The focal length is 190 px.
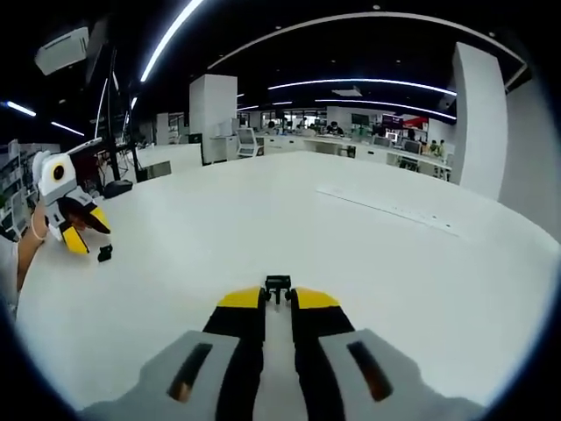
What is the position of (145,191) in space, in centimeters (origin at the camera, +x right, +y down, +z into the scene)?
(-33.4, -4.6, 36.9)

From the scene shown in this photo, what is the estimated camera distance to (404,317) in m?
0.098

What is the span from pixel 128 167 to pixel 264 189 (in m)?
1.879

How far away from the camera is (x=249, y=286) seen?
13.9 cm

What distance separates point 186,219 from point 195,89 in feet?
19.455

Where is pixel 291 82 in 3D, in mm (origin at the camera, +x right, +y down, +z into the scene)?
(335, -3750, 4482)

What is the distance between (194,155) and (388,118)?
483.7 centimetres

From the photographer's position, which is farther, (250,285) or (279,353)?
(250,285)

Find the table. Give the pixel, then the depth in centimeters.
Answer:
(263, 218), 24.6 centimeters

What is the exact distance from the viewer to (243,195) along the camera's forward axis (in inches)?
13.06

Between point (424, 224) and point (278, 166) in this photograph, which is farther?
point (278, 166)

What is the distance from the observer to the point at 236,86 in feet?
15.041

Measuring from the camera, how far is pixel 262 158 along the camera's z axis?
0.733 metres

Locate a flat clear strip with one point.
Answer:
[387,209]

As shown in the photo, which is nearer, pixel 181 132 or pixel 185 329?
pixel 185 329

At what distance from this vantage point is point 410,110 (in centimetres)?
378.4

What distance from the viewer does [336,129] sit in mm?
4456

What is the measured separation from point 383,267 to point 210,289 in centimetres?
15.7

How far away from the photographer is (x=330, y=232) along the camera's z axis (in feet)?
0.704
